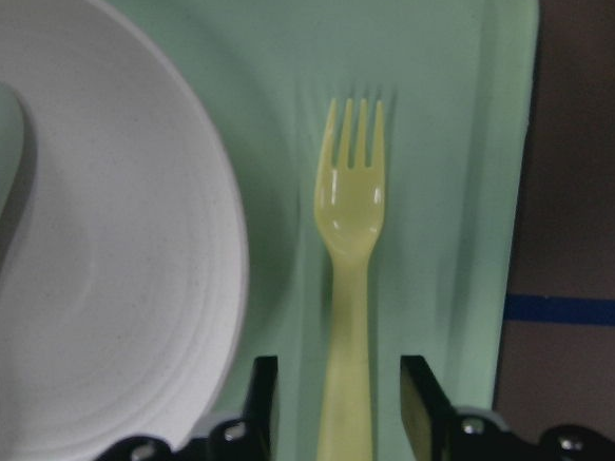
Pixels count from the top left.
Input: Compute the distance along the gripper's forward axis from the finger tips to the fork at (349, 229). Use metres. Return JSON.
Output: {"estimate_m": 0.023}
